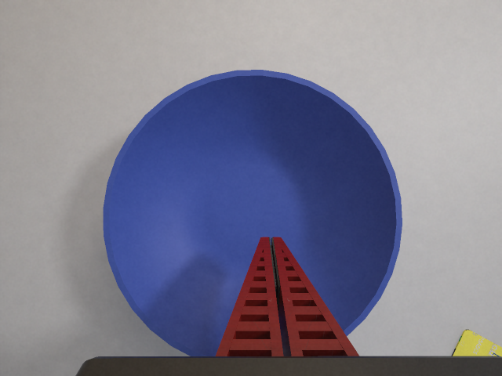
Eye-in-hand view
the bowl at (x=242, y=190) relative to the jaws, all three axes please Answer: About 15 mm to the left, 16 mm up and 40 mm forward.
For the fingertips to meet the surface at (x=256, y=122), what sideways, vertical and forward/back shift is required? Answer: Head 6 mm to the left, 57 mm up and 48 mm forward.
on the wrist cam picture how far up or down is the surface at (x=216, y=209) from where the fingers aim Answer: 5 mm up relative to the gripper axis.
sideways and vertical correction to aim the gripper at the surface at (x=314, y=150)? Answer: Move 28 mm to the right and 42 mm up.
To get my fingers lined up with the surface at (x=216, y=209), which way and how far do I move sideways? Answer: 32 mm to the left.
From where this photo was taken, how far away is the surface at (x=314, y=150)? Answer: 145 mm from the camera.
